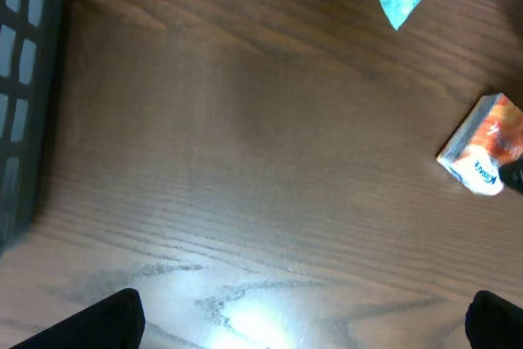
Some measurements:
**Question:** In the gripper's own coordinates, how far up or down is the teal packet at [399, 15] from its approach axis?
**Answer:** 3.1 in up

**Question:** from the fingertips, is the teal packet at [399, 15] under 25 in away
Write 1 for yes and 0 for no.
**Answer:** 1

